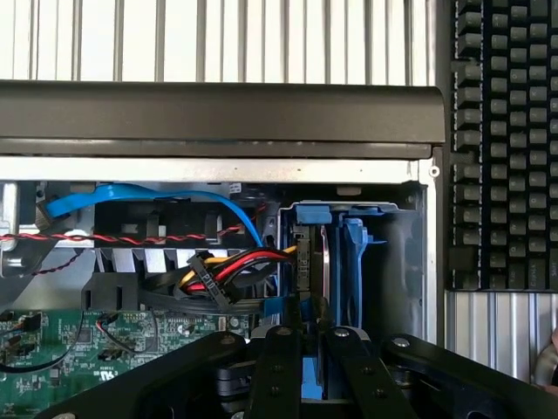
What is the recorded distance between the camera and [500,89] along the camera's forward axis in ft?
0.984

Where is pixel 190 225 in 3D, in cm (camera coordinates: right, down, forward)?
(-5.6, 0.8, 21.7)

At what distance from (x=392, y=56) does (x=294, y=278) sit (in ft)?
0.879

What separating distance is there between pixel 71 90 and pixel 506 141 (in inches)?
13.13

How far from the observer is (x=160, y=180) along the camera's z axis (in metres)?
0.154

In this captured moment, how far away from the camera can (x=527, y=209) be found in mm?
303

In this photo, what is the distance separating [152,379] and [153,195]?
0.103 meters

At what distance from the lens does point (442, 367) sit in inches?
3.61

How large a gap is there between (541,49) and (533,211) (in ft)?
0.478

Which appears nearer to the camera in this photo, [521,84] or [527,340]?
[521,84]

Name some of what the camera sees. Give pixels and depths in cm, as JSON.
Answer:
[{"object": "disk", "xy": [325, 261], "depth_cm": 17.6}, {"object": "keyboard", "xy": [506, 132], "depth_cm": 30.3}, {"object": "blue carrier", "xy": [352, 249], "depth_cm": 19.5}]

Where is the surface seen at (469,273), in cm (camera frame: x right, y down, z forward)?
(17.0, 5.4, 30.3)

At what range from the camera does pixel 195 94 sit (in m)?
0.157

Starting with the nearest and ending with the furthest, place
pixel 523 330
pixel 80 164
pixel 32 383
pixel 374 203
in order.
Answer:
pixel 80 164 → pixel 374 203 → pixel 32 383 → pixel 523 330

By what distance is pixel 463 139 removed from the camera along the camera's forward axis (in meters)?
0.301

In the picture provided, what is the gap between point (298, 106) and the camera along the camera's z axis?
0.515ft

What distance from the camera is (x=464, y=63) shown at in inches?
12.14

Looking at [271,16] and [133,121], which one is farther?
[271,16]
